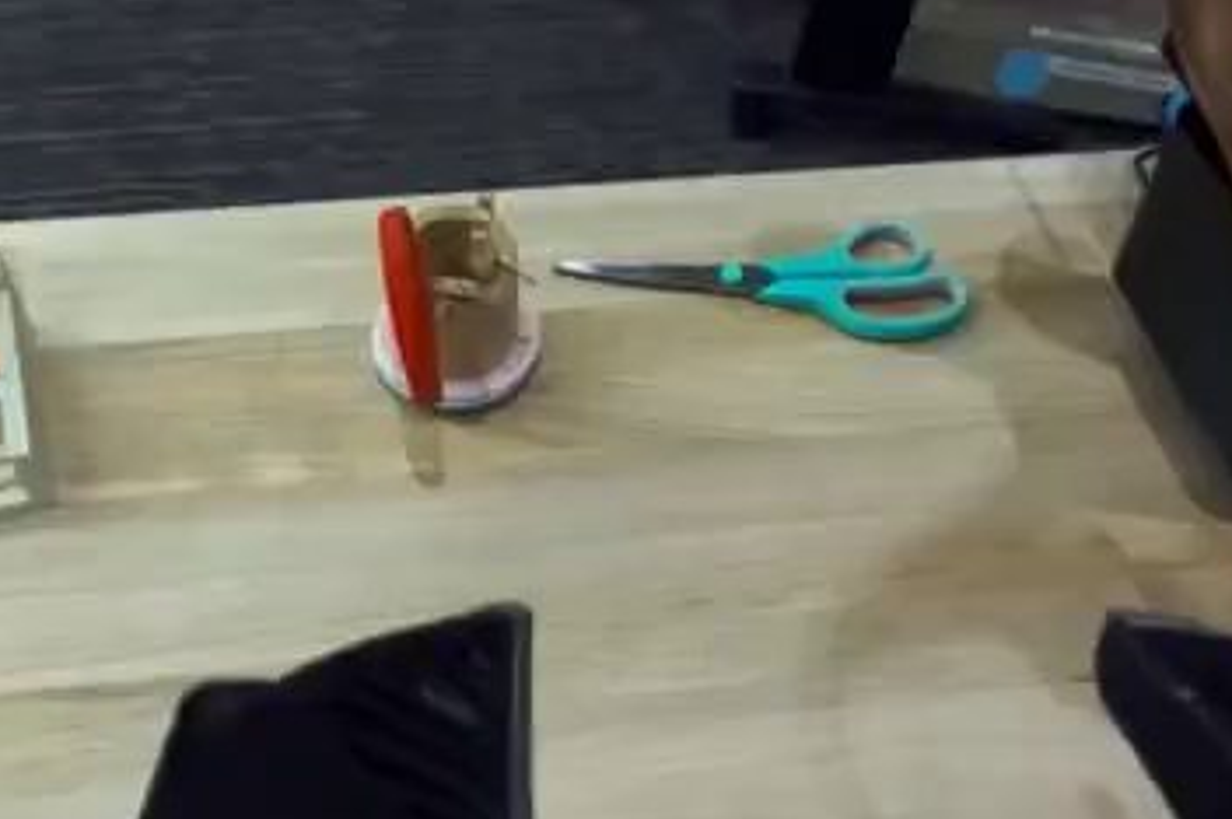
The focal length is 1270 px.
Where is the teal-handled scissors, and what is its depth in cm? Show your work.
Location: (869, 285)
Opposite edges: (603, 281), (964, 281)
Apparent size = 964 - 603 = 361 px
Actual size: about 18.3 cm
Distance from the camera = focal length * actual size / apparent size = 1270 * 18.3 / 361 = 64.4 cm
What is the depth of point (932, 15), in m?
2.003
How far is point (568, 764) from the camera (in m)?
0.513
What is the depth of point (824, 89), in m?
1.912
